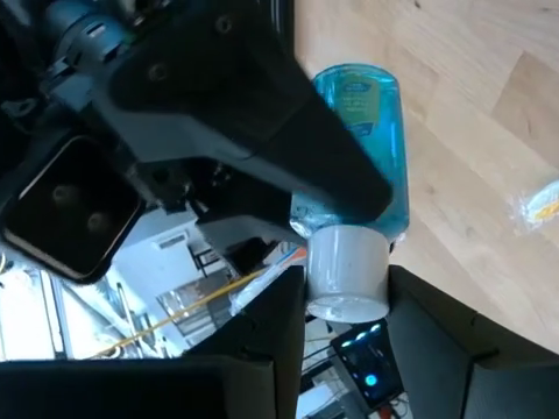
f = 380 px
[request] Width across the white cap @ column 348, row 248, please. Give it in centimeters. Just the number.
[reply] 2.1
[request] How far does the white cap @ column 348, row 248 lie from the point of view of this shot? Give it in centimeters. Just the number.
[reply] 9.6
